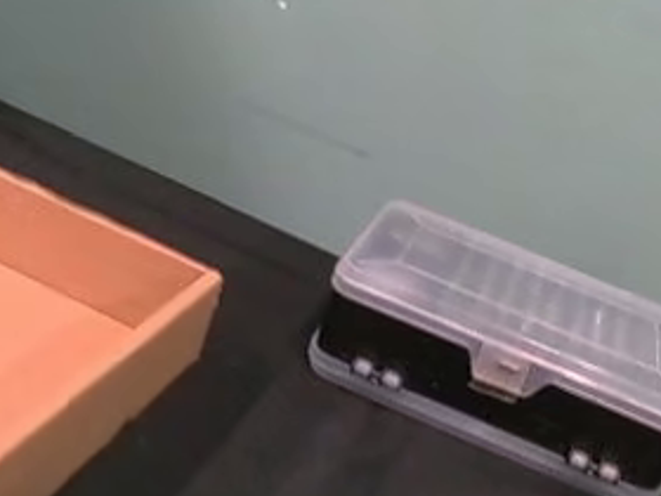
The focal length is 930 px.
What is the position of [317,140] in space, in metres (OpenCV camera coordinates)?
(-0.010, -0.088, 0.765)

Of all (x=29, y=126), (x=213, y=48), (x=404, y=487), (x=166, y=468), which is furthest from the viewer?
(x=213, y=48)

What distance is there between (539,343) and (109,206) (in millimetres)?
219

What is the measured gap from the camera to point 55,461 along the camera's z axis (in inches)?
11.10

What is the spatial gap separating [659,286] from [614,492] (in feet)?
1.208

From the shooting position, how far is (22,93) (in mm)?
860

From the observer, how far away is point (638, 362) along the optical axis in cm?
37.6

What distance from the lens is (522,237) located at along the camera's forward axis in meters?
0.728

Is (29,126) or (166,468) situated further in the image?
(29,126)

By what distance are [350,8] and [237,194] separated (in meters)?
0.194

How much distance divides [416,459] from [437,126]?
40.7cm

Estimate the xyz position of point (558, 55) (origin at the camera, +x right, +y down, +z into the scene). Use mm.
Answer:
(165, -140, 667)

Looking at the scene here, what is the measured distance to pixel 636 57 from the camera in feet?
2.125

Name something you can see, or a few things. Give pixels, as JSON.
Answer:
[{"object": "clear-lidded plastic case", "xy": [513, 343]}]

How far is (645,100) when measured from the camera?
2.149ft

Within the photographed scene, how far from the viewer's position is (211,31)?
2.514 ft

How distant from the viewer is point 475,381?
36.6 centimetres

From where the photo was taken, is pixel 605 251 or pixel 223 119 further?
pixel 223 119
